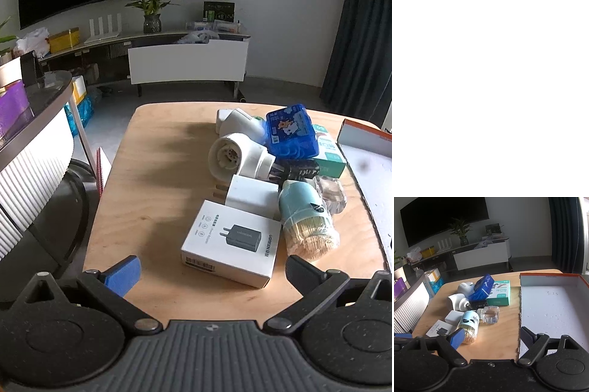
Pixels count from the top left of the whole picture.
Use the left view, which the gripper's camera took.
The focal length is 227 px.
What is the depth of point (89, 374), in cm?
3.6
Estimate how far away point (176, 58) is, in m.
0.905
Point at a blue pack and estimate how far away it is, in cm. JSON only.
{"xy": [292, 133], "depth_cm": 24.4}
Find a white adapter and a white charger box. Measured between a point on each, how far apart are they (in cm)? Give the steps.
White adapter: pixel (252, 196), depth ≈ 21.4 cm
White charger box: pixel (230, 241), depth ≈ 18.0 cm
Difference across the image ≈ 4.5 cm
Depth difference = 21.4 - 18.0 = 3.4 cm
Distance = √(difference across the image² + depth difference²) = √(4.5² + 3.4²) = 5.6 cm
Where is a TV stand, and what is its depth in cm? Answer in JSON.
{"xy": [185, 60], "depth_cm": 91.8}
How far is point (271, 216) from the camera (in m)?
0.207
